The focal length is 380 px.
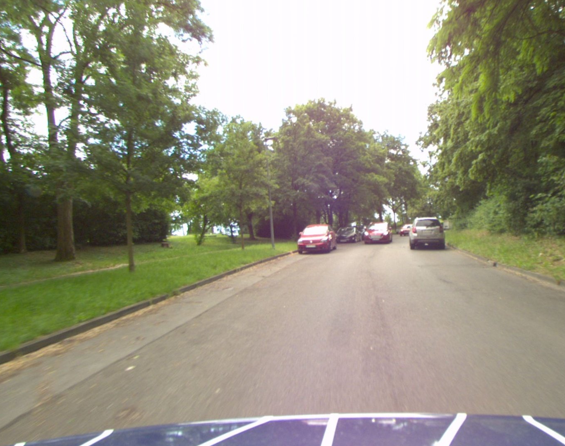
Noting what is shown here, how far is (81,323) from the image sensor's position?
656 centimetres

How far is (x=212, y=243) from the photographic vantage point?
1304 inches

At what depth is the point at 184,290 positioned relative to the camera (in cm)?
969

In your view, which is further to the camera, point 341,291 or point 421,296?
point 341,291

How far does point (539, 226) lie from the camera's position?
12588mm

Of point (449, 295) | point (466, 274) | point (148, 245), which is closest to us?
point (449, 295)

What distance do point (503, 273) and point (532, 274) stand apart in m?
1.30

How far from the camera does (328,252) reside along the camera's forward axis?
2005cm

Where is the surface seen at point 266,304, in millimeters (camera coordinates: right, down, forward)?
(-262, 1733, 8082)

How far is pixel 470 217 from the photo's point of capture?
27.6 m

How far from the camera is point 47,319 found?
22.0ft

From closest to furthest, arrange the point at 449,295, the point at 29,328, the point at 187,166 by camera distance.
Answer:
the point at 29,328 < the point at 449,295 < the point at 187,166

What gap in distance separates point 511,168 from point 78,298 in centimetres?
1523

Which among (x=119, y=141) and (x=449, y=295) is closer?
(x=449, y=295)

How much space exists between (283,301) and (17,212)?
52.4 ft

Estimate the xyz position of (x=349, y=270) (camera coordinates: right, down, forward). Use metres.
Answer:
(2.35, 1.62, 12.54)

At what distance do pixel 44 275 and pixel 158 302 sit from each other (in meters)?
9.17

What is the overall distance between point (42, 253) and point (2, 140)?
5.31 m

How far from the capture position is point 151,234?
2834 cm

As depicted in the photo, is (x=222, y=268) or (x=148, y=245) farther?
(x=148, y=245)

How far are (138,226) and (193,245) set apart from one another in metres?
4.78

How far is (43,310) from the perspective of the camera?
716 centimetres

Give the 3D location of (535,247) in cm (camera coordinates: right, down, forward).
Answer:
(857, 81, 1161)
